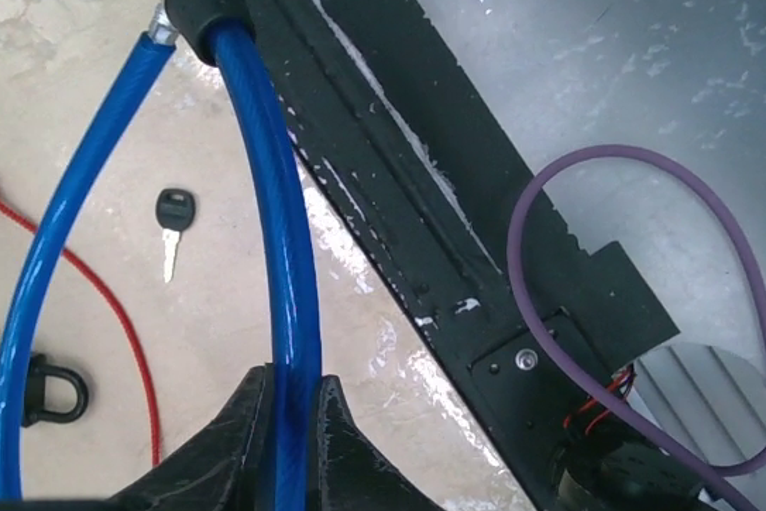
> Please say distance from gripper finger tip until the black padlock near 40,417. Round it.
roughly 14 inches
